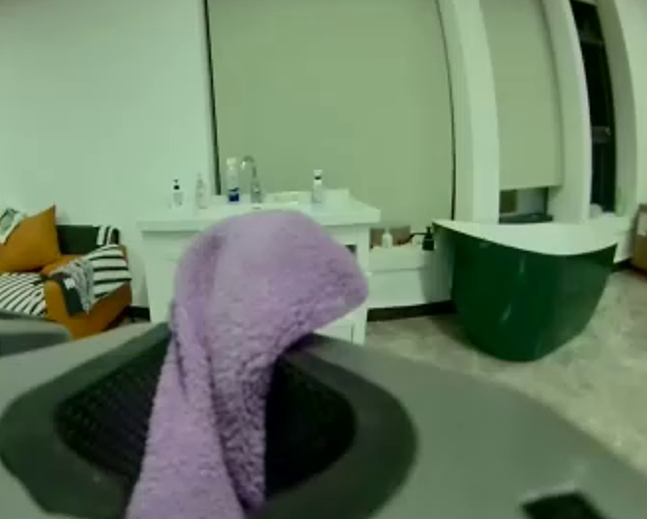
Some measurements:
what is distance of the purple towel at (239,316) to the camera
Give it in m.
0.091 meters
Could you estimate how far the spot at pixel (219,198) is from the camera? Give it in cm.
152.0 centimeters
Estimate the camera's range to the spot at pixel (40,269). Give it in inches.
50.2 inches
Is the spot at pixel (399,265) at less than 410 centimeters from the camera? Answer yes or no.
Yes
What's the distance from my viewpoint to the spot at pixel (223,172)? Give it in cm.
167.9 centimeters
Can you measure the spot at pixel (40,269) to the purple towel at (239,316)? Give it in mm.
1990 millimeters
